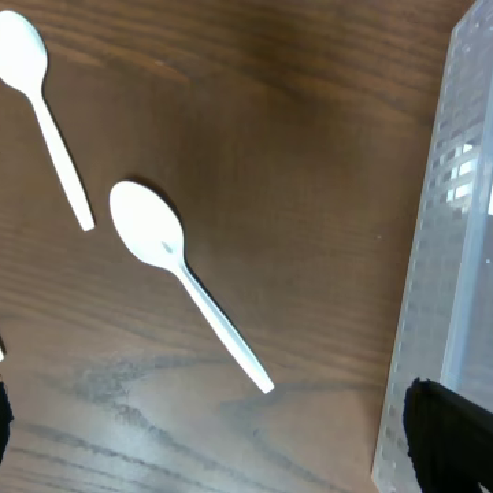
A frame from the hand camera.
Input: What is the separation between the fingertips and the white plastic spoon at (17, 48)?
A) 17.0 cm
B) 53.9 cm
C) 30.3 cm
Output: C) 30.3 cm
